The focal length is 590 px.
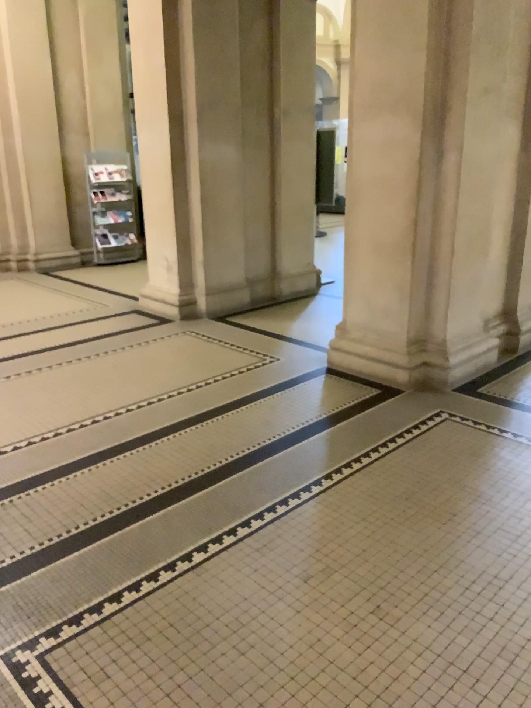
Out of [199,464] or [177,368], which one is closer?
[199,464]

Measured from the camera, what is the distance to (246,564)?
2.31 meters

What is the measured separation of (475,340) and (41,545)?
3.25m

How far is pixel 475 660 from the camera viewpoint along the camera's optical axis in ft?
6.09

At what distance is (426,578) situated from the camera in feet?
7.29

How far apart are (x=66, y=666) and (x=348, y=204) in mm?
3290

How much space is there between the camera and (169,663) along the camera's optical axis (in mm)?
1862

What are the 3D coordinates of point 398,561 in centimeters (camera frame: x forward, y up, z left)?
(232, -84, -52)

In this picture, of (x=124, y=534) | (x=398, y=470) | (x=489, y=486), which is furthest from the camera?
(x=398, y=470)

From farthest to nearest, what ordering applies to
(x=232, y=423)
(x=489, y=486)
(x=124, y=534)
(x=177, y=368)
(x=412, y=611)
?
(x=177, y=368), (x=232, y=423), (x=489, y=486), (x=124, y=534), (x=412, y=611)

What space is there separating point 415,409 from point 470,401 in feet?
1.31

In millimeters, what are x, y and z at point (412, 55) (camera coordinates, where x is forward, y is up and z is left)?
(3570, 1750, -889)

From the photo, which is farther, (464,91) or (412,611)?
(464,91)

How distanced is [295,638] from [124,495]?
1167 millimetres

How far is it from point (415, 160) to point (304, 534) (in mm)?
2426

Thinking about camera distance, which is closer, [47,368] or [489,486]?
[489,486]

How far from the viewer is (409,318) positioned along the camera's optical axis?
4016mm

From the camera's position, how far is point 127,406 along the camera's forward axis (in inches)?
150

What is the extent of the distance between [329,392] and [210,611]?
2.12 metres

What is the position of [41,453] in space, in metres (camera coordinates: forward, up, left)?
(3.20, -0.58, 1.20)

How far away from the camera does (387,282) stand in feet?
13.4

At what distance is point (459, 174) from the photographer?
12.4 feet

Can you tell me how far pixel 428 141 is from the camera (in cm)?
371
